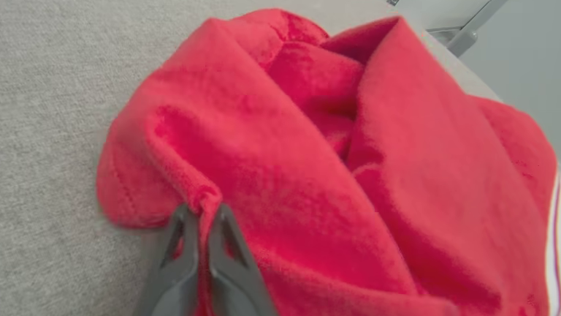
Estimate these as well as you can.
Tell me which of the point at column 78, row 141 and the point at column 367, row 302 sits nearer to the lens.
point at column 367, row 302

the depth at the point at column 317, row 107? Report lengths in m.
0.151

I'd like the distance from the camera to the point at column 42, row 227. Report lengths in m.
0.109

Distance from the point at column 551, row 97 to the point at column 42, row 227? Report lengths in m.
1.191

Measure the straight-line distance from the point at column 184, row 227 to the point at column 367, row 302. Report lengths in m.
0.051

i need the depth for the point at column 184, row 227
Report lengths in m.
0.091

